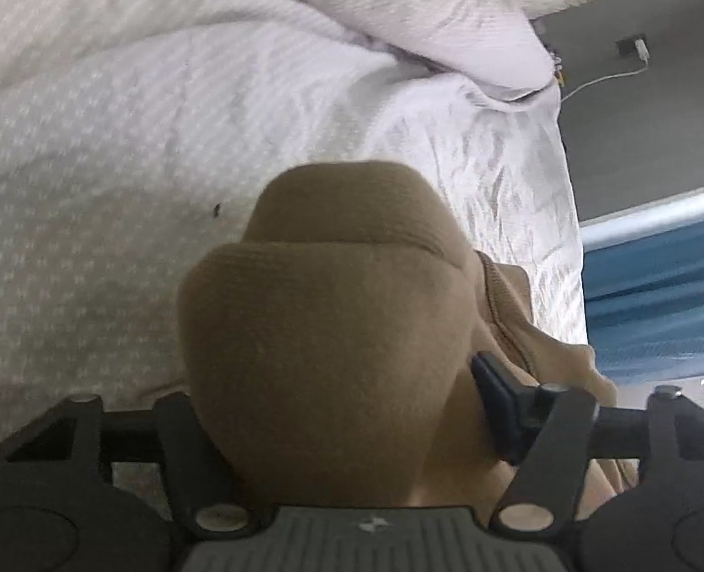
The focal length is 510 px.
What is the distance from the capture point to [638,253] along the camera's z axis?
1.96 meters

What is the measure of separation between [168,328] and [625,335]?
2.16 meters

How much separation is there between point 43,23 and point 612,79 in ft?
5.31

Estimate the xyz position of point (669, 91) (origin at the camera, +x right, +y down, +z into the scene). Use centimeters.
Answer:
(96.0, -57.7, 126.6)

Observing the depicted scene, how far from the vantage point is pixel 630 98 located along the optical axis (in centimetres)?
133.6

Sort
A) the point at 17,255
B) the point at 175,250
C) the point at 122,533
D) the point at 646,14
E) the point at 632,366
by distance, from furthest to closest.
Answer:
the point at 632,366, the point at 646,14, the point at 175,250, the point at 17,255, the point at 122,533

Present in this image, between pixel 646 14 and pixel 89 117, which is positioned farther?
pixel 646 14

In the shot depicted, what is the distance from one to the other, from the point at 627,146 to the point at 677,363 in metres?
0.68

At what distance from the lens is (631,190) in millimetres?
1338

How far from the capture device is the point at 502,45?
478mm

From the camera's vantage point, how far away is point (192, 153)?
0.20 meters

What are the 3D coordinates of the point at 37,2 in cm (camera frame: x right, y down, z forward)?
(-11.6, -9.8, 13.9)

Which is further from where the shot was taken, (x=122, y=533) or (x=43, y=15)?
(x=43, y=15)

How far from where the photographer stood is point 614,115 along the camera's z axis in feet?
4.48

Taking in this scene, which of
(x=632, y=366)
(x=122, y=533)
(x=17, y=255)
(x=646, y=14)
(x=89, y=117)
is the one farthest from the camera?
(x=632, y=366)

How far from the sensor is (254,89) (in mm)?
234

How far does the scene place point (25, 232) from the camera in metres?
0.13

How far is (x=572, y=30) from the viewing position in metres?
1.21

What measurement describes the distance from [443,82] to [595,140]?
115.2 cm

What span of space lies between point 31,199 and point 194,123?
0.08 m

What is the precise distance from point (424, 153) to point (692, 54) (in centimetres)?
137.5

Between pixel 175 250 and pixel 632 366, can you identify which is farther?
pixel 632 366

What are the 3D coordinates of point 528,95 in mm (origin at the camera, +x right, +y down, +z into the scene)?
(271, -293, 726)
